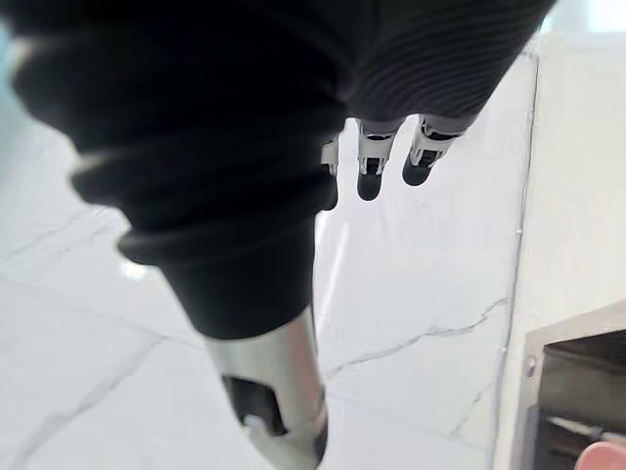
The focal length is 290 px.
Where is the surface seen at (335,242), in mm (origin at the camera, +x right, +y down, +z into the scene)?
(67, -9, 665)

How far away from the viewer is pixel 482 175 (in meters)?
0.622

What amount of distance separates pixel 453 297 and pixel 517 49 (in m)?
0.563

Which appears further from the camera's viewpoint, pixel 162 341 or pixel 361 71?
pixel 162 341

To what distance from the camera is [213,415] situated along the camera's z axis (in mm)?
472

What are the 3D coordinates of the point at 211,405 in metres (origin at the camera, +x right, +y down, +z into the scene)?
(-0.151, 0.258, 0.478)

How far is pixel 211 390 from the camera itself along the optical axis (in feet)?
1.592

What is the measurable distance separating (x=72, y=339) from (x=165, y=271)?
67.8cm

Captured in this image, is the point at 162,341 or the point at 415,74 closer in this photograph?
the point at 415,74

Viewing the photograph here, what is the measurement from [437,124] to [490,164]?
63.1 centimetres

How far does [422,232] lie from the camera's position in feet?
2.027

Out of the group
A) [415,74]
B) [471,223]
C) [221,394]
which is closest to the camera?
[415,74]

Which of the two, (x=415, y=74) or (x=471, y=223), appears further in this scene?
(x=471, y=223)

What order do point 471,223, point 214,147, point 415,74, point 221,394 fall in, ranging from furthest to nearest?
point 471,223, point 221,394, point 415,74, point 214,147

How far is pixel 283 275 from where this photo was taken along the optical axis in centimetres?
6.5

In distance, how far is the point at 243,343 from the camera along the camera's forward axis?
67 millimetres

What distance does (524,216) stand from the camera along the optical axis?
0.490 metres

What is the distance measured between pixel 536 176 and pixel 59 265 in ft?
3.118

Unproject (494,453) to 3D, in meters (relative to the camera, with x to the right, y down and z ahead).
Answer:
(0.274, 0.300, 0.424)

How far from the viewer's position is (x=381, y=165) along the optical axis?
0.193 metres

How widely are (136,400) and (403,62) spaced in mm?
615

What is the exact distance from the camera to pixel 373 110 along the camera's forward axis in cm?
8.8

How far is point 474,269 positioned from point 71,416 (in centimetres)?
78.1
